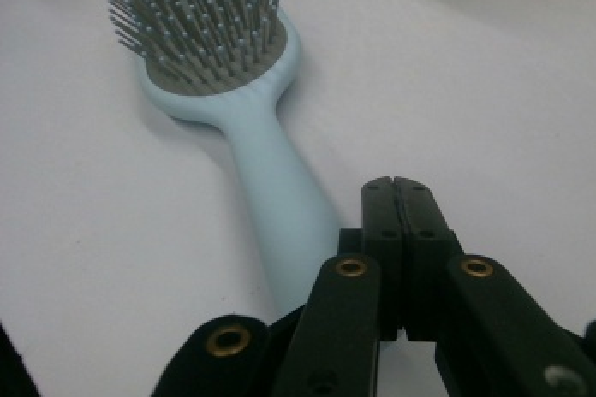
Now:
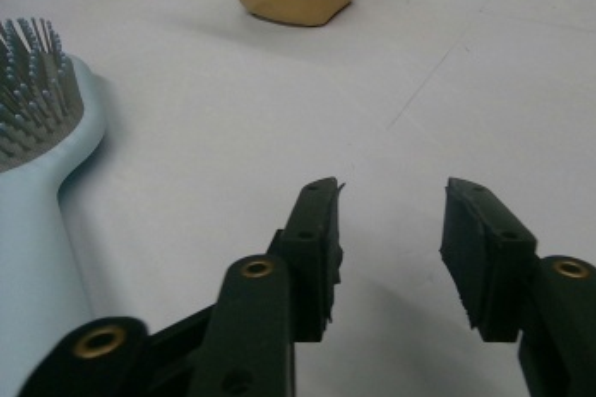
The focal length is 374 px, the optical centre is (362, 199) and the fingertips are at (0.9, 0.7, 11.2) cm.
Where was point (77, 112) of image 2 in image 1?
[284, 41]
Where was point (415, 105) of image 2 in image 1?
out of view
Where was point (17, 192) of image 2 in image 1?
[244, 115]
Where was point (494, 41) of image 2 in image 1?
out of view
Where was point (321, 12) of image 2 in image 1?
out of view
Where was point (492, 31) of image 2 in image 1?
out of view
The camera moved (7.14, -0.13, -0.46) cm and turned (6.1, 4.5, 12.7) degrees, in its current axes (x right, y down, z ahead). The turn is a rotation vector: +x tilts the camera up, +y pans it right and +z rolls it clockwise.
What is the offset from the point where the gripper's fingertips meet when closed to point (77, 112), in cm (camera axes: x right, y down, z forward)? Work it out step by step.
Match in image 1: (284, 41)
Lens distortion: small
Without the rotation = (284, 41) rotated by (-6.1, -4.5, -12.7) degrees = (228, 106)
Disparity in x = 228 - 77 = 151 px
Pixels from centre = 228 - 362 = -134 px
Depth = (focal length * move right - pixels from centre * move ahead) / disparity = (374 * 7.14 - (-134) * (-0.46)) / 151 = (2670.36 - 61.64) / 151 = 2608.72 / 151 = 17.3 cm
Right of the camera = (x - centre x) * depth / focal length = (77 - 362) * 17.3 / 374 = -13.2 cm
Down from the camera = (y - centre y) * depth / focal length = (112 - 199) * 17.3 / 374 = -4.0 cm
From the fingertips = (right, down, depth) - fingertips = (-13.2, -4.0, 17.3) - (0.9, 0.7, 11.2) = (-14.1, -4.7, 6.1) cm
Between the fingers? no
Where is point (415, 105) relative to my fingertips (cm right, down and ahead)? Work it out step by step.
Match in image 1: out of view, so can't triangulate
Depth by eye: about 19.1 cm
Right of the camera = (x - centre x) * depth / focal length = (415 - 362) * 19.1 / 374 = 2.7 cm
Down from the camera = (y - centre y) * depth / focal length = (105 - 199) * 19.1 / 374 = -4.8 cm
From the fingertips = (right, down, depth) - fingertips = (2.7, -4.8, 19.1) - (0.9, 0.7, 11.2) = (1.8, -5.5, 7.9) cm
Between the fingers? no
